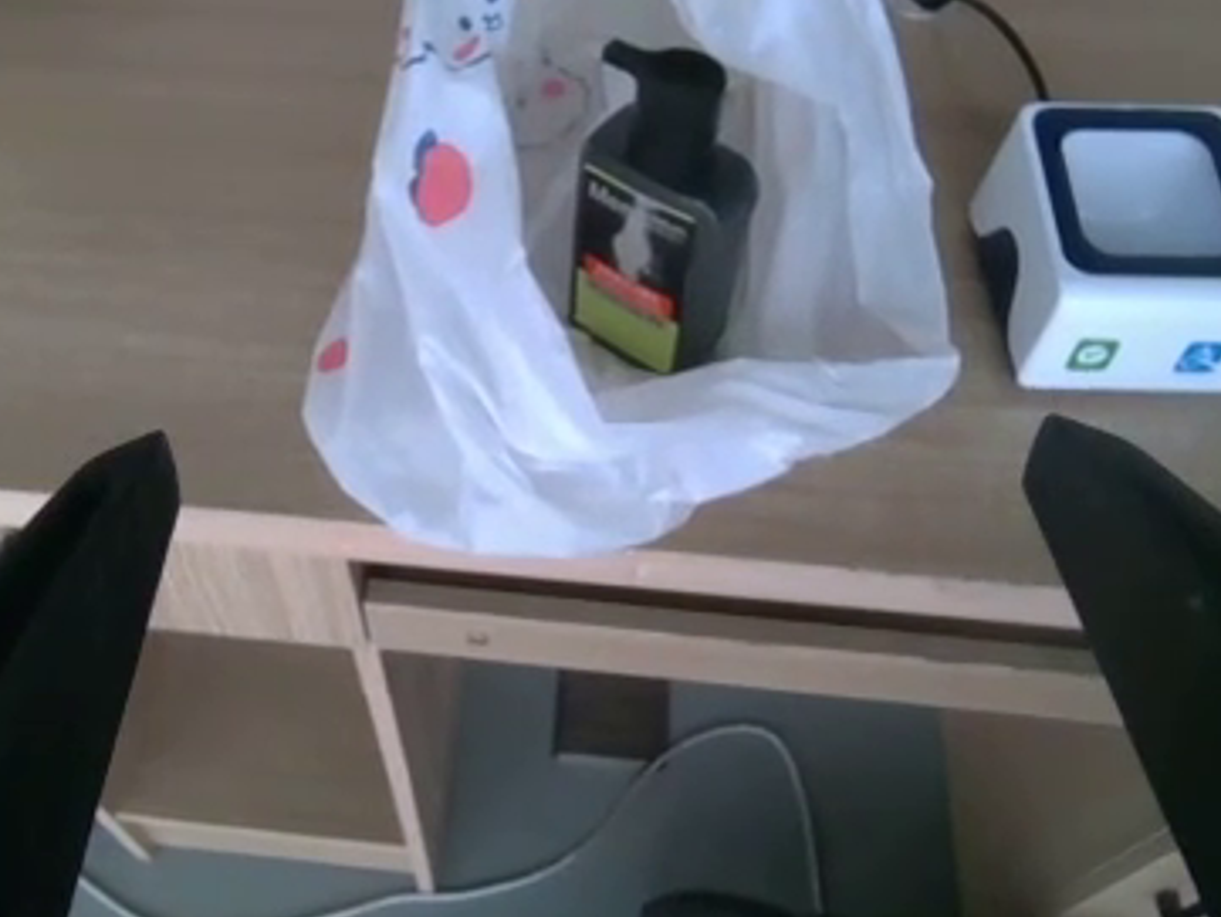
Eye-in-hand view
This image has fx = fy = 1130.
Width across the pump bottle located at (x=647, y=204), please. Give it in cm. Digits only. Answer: 6.7
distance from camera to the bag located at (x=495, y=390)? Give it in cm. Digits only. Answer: 36.6
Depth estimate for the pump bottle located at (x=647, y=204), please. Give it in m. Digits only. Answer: 0.417
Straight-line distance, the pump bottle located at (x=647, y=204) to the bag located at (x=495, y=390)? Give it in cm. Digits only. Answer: 10.7
